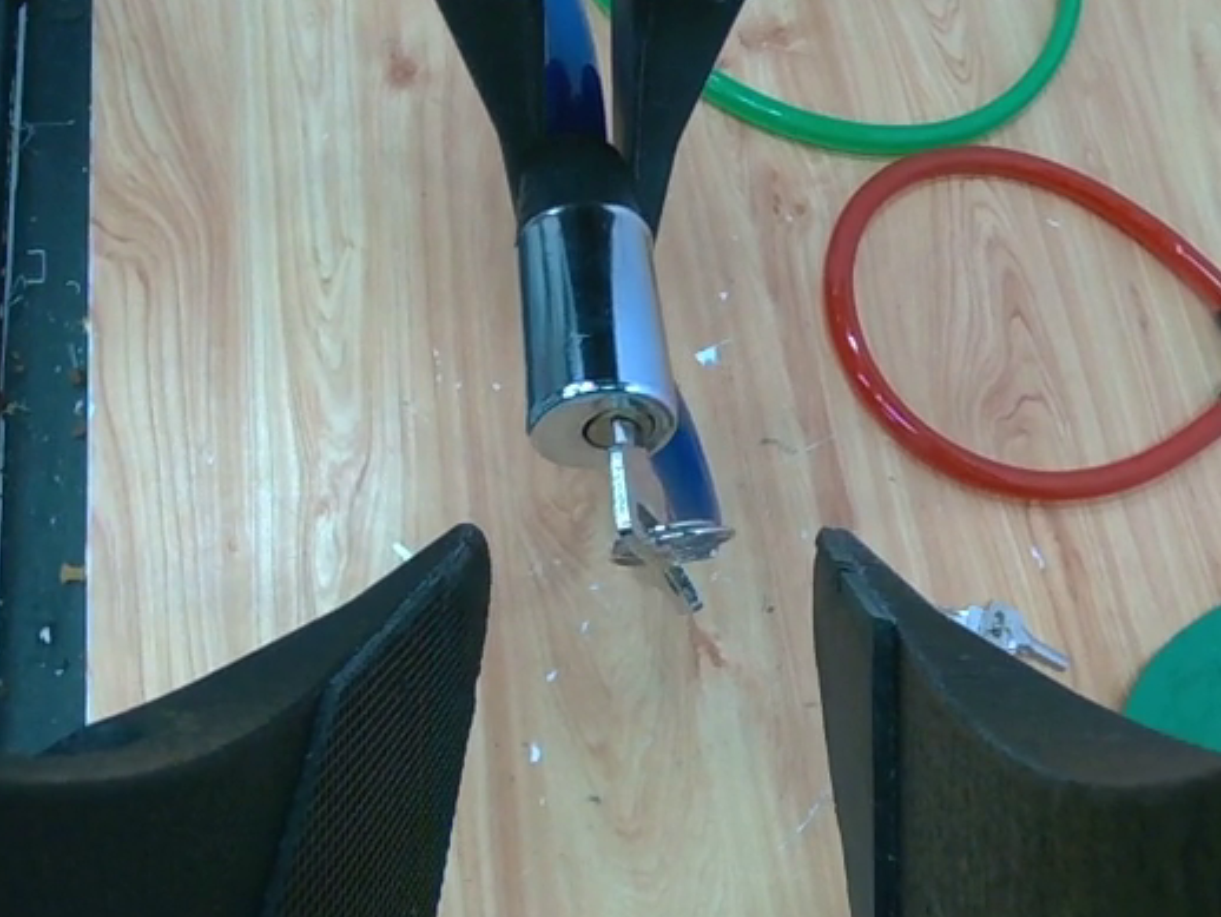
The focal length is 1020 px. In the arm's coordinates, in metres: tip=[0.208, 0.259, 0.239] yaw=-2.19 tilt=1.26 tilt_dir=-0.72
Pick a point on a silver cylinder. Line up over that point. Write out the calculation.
Silver cylinder: at (595, 342)
Where the gripper would land: (635, 568)
Gap right in the image ≈ -0.010 m
Gap up in the image ≈ 0.032 m
Image right, in the arm's axes = (cos(yaw), sin(yaw)) = (cos(-2.19), sin(-2.19)) = (-0.580, -0.814)
Image up, in the arm's axes = (-sin(yaw), cos(yaw)) = (0.814, -0.580)
Move = gap right × image right + gap up × image up = -0.010 × (-0.580, -0.814) + 0.032 × (0.814, -0.580) = (0.032, -0.010) m
Target = tip + move = (0.208, 0.259) + (0.032, -0.010) = (0.240, 0.249) m
Distance to move = √(0.032² + (-0.010)²) = 0.034 m
Lined up before the move (within 0.02 m)? 0.034 ≥ 0.02, so no
